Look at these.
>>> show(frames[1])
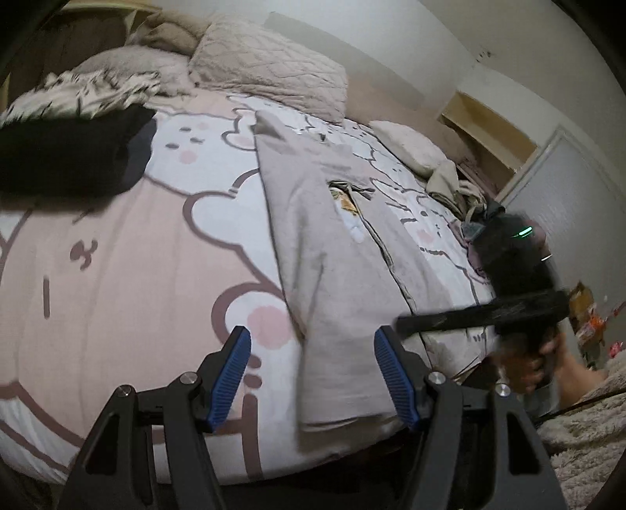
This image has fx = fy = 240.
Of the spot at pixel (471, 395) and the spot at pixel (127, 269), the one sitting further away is the spot at pixel (127, 269).
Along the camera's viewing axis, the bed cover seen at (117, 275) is 152mm out.
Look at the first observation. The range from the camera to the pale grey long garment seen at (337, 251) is 269mm.
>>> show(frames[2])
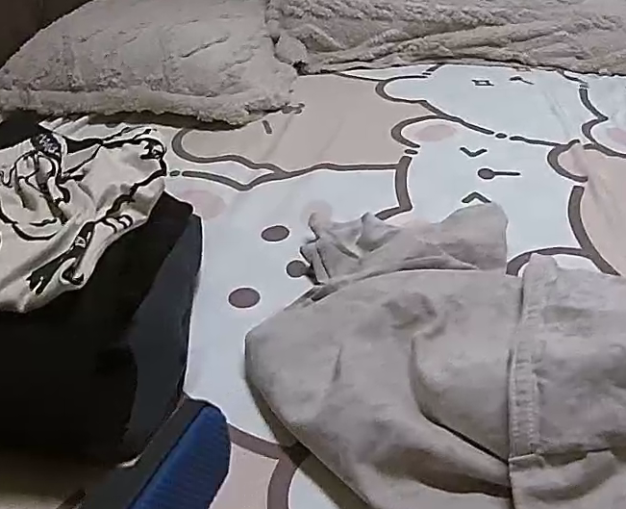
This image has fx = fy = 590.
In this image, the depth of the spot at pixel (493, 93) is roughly 725mm.
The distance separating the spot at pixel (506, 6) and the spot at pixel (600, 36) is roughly 153mm.
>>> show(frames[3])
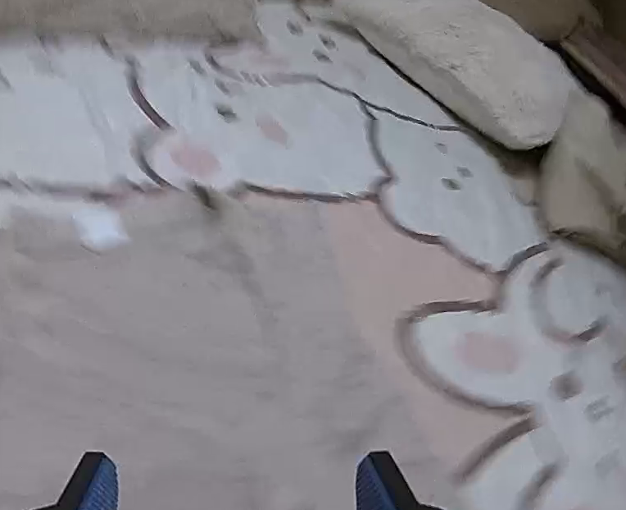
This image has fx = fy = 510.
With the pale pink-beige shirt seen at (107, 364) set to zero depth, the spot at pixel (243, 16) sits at 344mm.
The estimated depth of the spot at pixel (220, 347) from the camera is 310mm.
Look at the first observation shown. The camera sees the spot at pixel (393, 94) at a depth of 1205mm.
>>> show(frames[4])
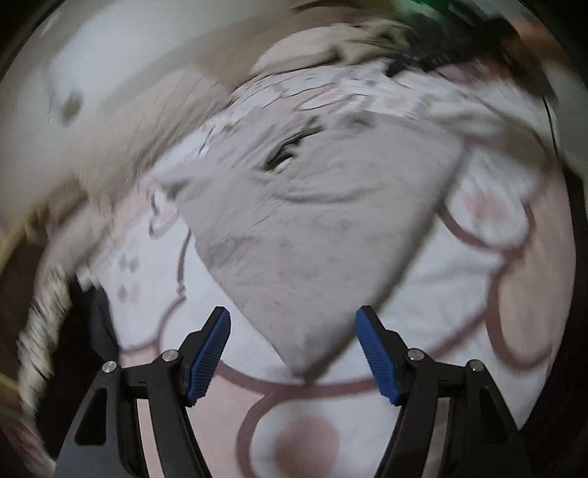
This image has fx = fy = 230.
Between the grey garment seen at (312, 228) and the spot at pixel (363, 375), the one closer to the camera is the spot at pixel (363, 375).
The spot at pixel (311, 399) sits 110mm from the camera.
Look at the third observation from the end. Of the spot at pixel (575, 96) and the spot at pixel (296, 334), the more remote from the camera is the spot at pixel (575, 96).
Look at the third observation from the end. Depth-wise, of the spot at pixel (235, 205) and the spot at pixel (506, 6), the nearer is the spot at pixel (235, 205).
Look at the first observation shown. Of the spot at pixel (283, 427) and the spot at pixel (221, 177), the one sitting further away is the spot at pixel (221, 177).
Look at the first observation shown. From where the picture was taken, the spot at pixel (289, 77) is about 695mm away.
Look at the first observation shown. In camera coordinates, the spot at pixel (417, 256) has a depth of 417mm.
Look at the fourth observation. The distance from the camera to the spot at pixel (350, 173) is 210mm.
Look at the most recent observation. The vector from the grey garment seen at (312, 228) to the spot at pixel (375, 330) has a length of 117mm.
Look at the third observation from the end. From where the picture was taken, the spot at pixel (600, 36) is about 776mm away.
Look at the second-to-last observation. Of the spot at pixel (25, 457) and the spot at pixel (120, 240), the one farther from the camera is the spot at pixel (120, 240).
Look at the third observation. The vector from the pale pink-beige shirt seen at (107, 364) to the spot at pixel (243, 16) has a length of 517mm.
